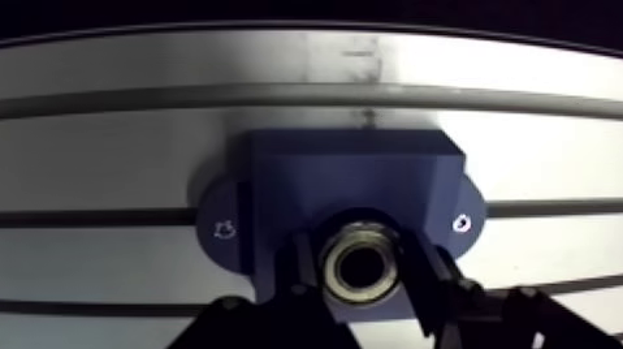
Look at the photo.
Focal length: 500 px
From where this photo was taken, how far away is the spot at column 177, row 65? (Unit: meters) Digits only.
0.170
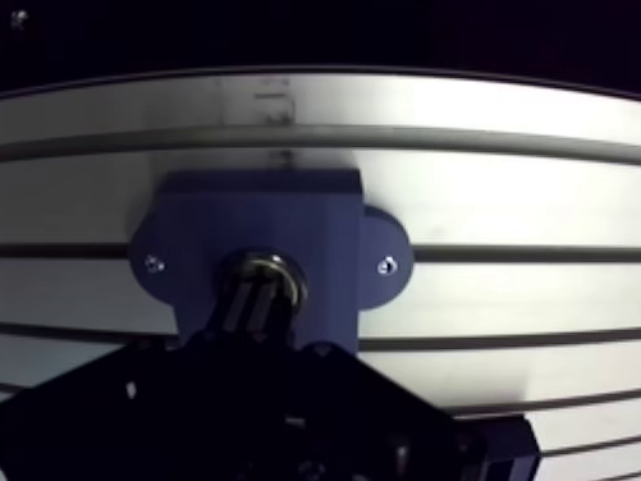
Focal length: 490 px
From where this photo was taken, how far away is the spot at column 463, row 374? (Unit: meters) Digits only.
0.237
